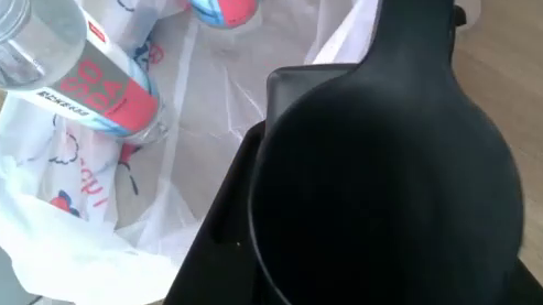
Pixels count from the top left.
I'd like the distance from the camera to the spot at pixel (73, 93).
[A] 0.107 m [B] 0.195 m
B
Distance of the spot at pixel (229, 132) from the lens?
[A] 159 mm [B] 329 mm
B
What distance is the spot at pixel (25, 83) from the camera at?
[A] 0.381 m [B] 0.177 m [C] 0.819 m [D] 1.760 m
B
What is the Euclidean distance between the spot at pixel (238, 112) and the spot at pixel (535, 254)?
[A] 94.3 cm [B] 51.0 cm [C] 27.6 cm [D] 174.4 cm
C
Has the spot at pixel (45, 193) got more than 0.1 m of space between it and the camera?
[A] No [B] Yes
B
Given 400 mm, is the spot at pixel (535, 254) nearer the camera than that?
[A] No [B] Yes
B
